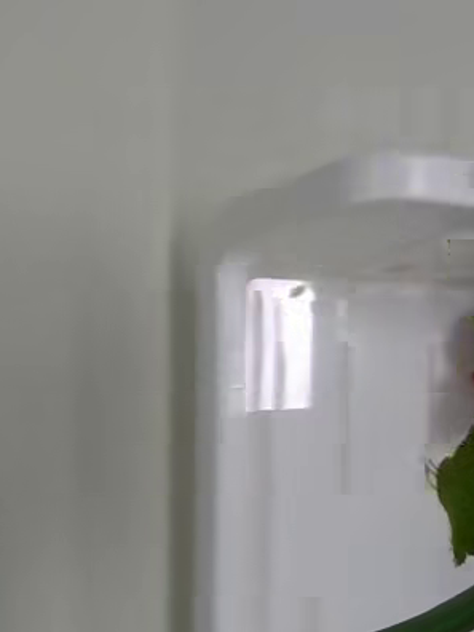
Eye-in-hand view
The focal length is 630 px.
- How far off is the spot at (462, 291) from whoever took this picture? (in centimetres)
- Depth: 31.6 cm.
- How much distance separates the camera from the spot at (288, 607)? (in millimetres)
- Looks like 291 mm.
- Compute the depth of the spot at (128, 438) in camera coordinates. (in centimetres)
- The depth is 28.1 cm.
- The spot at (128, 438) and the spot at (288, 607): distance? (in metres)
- Roughly 0.114 m.
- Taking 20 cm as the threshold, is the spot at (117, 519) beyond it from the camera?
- yes
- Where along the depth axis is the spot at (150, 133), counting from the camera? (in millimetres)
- 289 mm, roughly.
